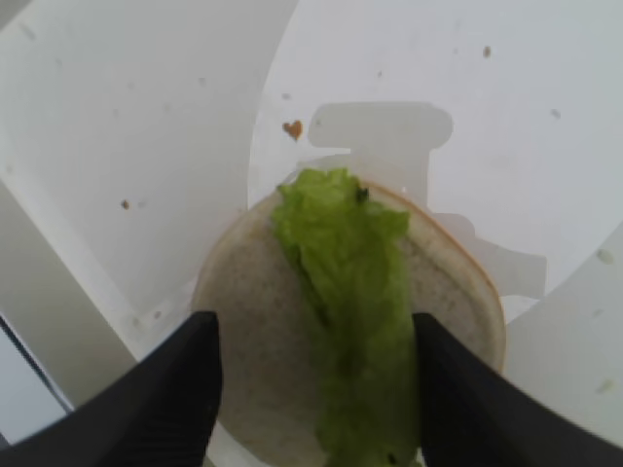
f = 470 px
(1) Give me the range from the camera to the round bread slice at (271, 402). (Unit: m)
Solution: 0.141
